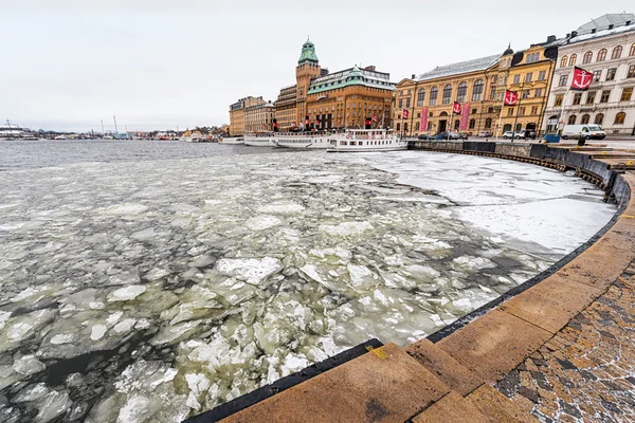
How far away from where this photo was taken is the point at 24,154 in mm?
38375

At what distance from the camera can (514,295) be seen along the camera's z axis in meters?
2.93

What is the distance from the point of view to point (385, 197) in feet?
30.3

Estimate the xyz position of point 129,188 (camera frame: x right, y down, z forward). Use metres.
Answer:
(-7.31, -0.89, 11.20)

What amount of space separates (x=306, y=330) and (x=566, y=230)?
5941mm

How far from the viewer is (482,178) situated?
12.9 m

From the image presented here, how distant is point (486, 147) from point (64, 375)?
28911mm

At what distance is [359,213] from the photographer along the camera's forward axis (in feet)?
24.1

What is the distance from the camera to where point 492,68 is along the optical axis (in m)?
48.1

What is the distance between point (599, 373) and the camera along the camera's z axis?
1773 mm

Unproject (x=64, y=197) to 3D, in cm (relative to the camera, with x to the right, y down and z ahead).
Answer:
(-843, -48, 958)

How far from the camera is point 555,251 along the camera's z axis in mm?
4863

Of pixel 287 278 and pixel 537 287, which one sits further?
pixel 287 278

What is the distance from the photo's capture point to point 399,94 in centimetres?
6244

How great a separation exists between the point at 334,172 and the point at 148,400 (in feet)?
45.7

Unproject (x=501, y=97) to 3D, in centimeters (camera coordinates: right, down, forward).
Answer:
(2988, -1851, 4688)

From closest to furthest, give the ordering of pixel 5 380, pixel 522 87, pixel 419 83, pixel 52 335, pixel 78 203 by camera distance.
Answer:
pixel 5 380
pixel 52 335
pixel 78 203
pixel 522 87
pixel 419 83

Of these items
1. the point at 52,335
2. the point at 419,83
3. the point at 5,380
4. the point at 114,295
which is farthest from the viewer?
the point at 419,83

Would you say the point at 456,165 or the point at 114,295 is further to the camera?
the point at 456,165

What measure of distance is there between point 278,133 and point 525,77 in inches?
1701

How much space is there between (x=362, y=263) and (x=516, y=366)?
2.77 metres

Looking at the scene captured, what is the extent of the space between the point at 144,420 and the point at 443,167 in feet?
59.6

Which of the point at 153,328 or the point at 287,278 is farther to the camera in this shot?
the point at 287,278
